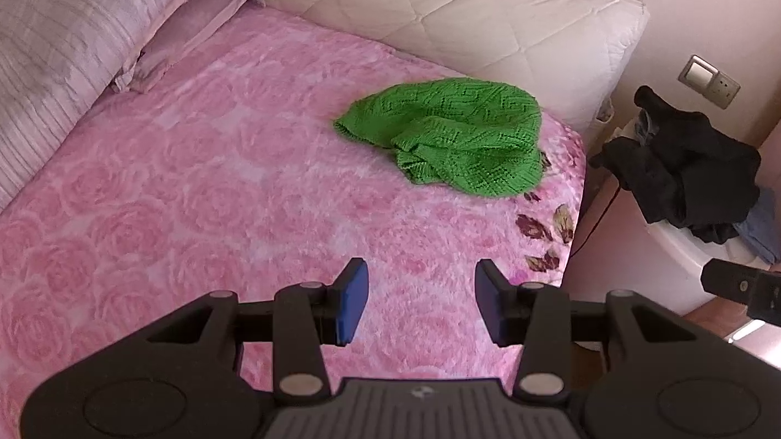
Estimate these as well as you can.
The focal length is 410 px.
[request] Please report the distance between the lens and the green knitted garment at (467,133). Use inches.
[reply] It's about 24.6 inches away.
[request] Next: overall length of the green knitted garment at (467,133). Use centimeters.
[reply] 31.9 centimeters.
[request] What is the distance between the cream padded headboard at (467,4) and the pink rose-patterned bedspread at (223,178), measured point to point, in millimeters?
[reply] About 554 millimeters.
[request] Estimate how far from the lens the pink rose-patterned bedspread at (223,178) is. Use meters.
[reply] 0.584 meters or so.
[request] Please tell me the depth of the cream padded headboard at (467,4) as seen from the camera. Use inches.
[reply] 30.0 inches or so.
